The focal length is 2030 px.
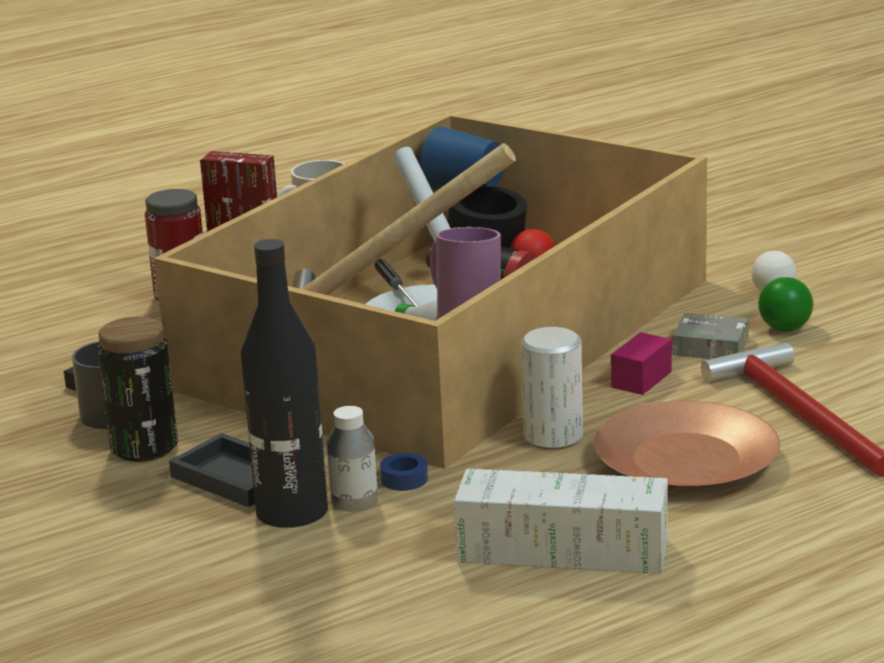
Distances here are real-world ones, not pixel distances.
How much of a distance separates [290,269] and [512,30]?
1.35 meters

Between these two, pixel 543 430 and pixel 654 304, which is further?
pixel 654 304

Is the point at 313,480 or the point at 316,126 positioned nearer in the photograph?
the point at 313,480

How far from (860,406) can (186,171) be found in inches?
49.26

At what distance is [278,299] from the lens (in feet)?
6.66

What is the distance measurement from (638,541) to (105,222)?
1.24m

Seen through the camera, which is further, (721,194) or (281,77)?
(281,77)

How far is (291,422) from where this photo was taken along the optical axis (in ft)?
6.76

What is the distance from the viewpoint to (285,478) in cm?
208.4

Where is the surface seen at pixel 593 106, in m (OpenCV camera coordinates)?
(0.249, -0.370, 3.341)

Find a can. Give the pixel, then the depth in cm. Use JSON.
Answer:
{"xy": [552, 388], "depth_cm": 220.5}

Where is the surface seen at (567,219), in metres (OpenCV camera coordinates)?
(0.169, -0.150, 2.735)

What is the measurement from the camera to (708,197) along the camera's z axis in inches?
115.41

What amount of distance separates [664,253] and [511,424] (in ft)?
1.22

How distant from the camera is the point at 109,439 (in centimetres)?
227.3

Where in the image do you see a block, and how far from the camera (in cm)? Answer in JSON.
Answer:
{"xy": [641, 363], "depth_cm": 233.7}

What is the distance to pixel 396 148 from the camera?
2696 millimetres

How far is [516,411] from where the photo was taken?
2313 mm

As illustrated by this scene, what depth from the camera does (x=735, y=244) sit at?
2763mm
